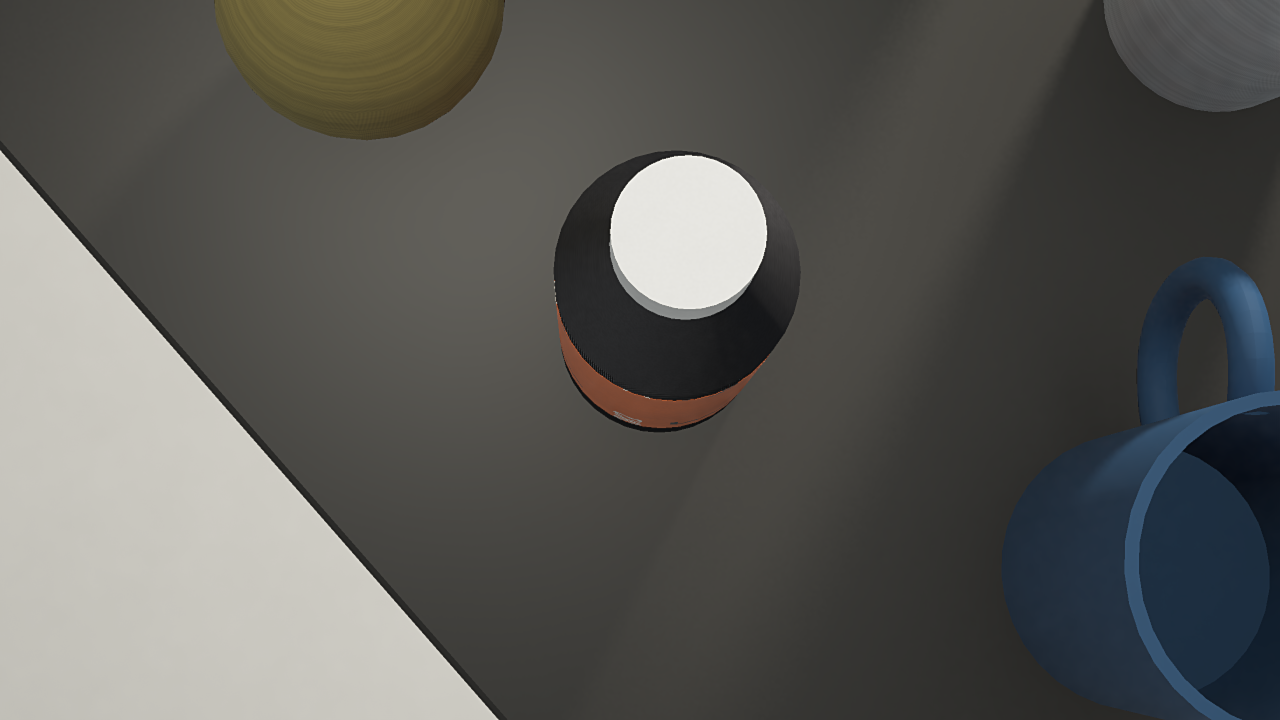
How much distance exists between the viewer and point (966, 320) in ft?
1.527

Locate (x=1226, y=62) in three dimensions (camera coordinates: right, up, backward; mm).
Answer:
(145, 74, -423)

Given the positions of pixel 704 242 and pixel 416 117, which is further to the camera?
pixel 416 117

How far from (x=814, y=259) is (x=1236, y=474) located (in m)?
0.125

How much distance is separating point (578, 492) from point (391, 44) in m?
0.129

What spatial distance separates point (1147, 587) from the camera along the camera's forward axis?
17.86 inches

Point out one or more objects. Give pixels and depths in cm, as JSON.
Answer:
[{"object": "mug", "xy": [1184, 534], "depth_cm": 45.6}]

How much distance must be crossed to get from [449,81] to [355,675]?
96.4cm

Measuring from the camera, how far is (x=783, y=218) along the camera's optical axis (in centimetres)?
36.8

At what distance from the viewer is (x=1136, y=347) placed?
46.6cm

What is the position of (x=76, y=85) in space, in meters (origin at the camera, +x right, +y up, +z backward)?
(-0.154, 0.075, -0.466)

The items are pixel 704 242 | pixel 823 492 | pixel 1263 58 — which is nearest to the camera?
pixel 704 242

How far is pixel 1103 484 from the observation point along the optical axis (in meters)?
0.384

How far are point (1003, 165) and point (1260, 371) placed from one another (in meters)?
0.119

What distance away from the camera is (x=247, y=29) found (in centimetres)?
41.0

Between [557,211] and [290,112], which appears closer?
[290,112]

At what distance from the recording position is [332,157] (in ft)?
1.528

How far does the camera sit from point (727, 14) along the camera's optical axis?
1.557ft
